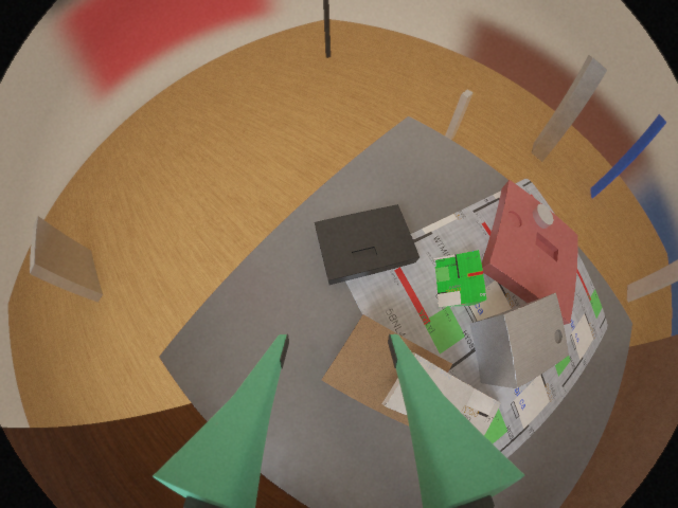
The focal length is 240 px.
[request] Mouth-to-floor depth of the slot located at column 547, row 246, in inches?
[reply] 0.4
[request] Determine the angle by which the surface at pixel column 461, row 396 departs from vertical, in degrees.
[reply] 69
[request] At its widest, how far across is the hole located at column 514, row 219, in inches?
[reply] 1.1
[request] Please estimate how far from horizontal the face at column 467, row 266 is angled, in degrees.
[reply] 32
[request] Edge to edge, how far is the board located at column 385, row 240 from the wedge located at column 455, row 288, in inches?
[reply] 1.0
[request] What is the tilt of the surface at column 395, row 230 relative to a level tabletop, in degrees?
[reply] 0
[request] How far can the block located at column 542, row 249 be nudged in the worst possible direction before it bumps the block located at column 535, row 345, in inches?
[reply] 0.4
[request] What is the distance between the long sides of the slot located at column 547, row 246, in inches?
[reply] 1.0
